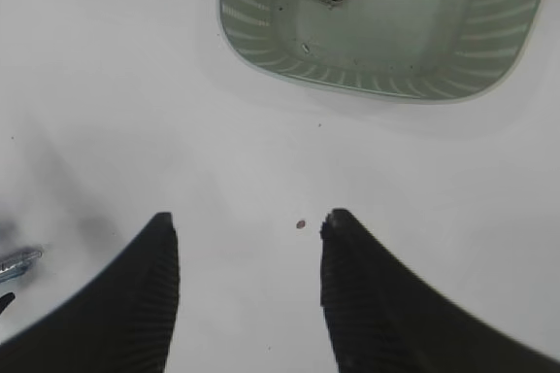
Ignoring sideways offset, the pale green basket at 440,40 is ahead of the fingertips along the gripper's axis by 8 in.
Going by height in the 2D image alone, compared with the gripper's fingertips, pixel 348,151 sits higher.
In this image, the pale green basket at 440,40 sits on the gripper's right.
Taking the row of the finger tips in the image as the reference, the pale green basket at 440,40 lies above it.
